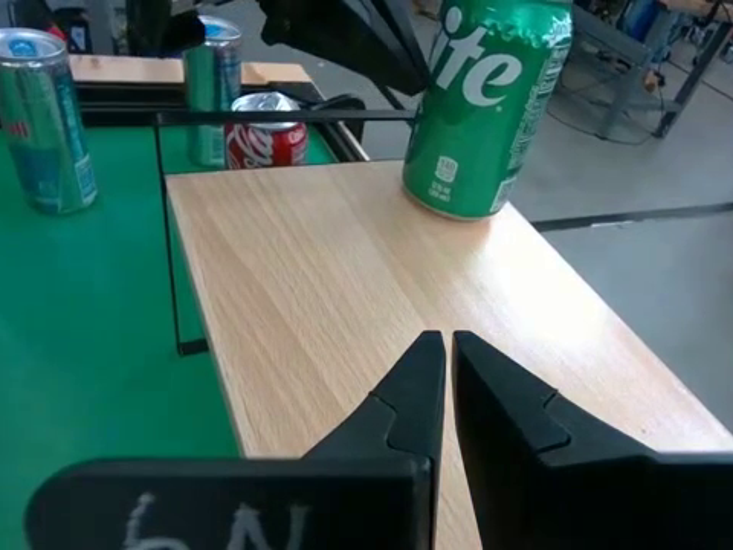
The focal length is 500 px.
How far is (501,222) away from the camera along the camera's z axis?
0.971ft

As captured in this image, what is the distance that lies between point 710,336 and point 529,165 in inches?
47.02

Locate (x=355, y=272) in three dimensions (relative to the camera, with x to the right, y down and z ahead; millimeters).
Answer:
(-5, -1, 242)

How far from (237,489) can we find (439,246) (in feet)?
0.787

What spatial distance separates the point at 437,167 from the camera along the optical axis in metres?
0.274

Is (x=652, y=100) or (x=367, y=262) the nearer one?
(x=367, y=262)

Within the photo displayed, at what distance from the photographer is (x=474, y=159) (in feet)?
0.858

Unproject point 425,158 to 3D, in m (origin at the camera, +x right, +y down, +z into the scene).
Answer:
(0.034, -0.066, 0.278)

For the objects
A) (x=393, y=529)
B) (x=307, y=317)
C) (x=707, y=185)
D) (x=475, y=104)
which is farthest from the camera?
(x=707, y=185)

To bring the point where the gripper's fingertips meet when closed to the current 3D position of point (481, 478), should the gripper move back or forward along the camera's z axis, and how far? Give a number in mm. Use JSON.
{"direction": "back", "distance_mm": 28}

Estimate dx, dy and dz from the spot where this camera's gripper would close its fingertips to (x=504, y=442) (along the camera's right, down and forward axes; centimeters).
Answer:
(-0.1, 0.5, -4.1)

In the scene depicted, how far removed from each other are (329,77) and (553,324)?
2.852m

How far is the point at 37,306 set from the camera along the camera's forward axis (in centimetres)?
37.7

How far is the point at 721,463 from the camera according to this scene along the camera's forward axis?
33mm

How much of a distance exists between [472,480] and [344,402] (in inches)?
4.18

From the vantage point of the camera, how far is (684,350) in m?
1.703

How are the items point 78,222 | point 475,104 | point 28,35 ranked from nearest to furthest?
point 475,104 → point 28,35 → point 78,222

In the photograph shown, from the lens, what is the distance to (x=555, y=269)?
0.273m

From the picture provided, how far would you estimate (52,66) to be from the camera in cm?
37.7

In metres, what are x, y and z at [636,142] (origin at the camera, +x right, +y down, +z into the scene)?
(1.727, -0.848, 3.026)

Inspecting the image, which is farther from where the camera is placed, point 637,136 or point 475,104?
point 637,136

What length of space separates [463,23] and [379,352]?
15.6cm

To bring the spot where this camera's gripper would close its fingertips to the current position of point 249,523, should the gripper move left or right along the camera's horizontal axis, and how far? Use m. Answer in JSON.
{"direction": "left", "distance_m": 0.028}

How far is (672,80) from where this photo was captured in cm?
341.3

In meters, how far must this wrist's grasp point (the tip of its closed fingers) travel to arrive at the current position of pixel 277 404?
0.096

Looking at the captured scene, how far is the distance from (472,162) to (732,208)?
3096 mm

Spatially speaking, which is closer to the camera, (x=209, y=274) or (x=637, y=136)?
(x=209, y=274)
